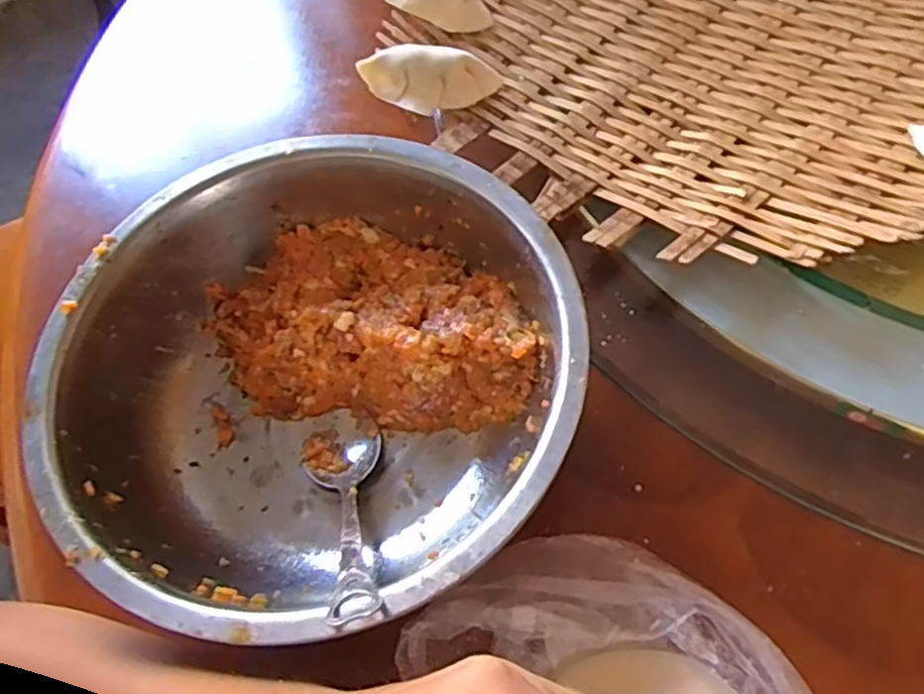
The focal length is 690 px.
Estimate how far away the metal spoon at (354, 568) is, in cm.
30.1
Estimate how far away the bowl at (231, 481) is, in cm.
33.1
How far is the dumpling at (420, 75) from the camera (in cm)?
38.4
